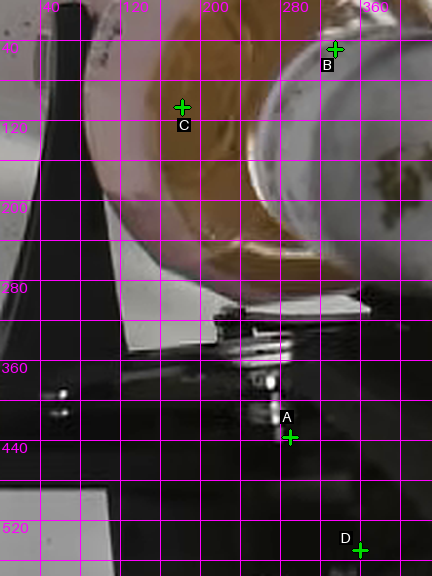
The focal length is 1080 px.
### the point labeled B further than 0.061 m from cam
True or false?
true

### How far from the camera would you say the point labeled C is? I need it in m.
0.156

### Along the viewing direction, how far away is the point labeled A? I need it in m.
0.197

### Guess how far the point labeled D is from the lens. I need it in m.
0.195

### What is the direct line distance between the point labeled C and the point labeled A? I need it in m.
0.069

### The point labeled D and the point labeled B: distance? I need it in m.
0.102

